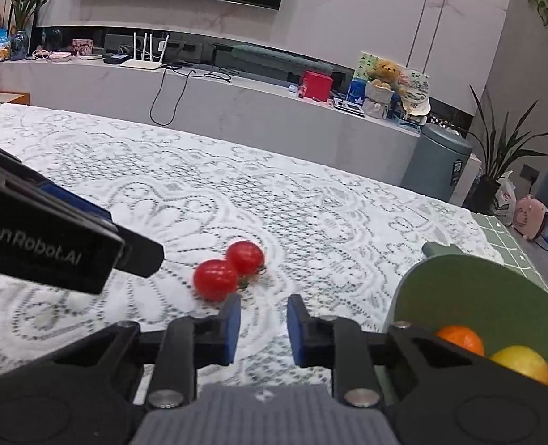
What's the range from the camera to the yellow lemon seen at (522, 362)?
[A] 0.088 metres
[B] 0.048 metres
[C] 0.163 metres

C

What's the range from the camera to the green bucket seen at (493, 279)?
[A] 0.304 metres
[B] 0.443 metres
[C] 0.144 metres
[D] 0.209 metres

D

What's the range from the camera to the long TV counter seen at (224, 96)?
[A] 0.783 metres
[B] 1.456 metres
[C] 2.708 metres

B

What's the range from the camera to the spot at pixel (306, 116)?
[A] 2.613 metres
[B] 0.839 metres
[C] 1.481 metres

C

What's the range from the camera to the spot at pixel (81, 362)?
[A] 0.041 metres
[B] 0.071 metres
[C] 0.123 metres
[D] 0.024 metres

B

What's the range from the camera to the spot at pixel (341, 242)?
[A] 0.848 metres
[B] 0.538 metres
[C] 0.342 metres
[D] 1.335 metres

C

